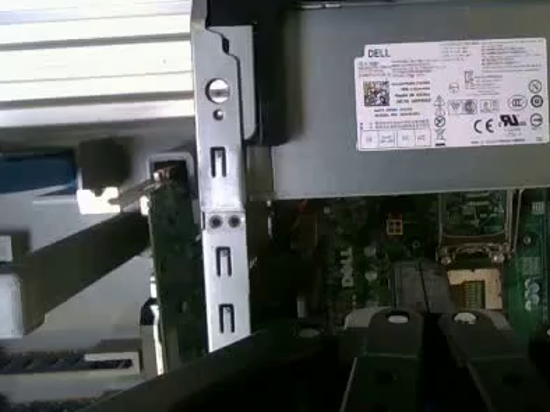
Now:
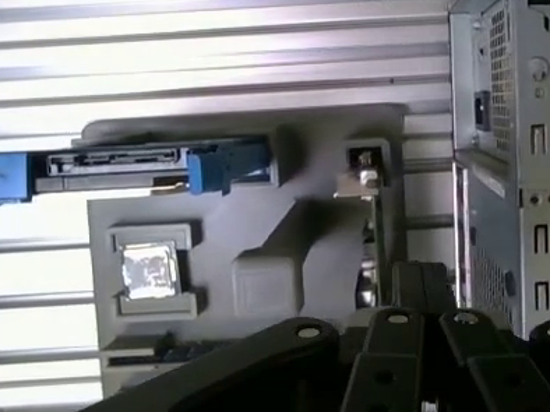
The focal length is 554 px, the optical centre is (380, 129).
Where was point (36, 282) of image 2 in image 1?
out of view
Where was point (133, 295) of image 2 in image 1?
out of view
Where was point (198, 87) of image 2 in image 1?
[25, 99]
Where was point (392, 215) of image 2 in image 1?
hidden
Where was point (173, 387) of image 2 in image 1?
on the gripper
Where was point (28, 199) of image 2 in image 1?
out of view
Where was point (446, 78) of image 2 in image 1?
hidden
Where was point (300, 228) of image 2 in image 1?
[96, 241]
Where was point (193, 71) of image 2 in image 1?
[19, 84]
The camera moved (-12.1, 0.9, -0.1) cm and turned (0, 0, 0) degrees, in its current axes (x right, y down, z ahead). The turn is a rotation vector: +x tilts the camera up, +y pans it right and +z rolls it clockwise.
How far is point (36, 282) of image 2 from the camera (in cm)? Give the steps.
Match in image 1: out of view, so can't triangulate
Depth by eye ≈ 38.3 cm
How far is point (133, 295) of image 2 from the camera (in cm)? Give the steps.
Match in image 1: out of view, so can't triangulate
Depth by eye ≈ 36.4 cm
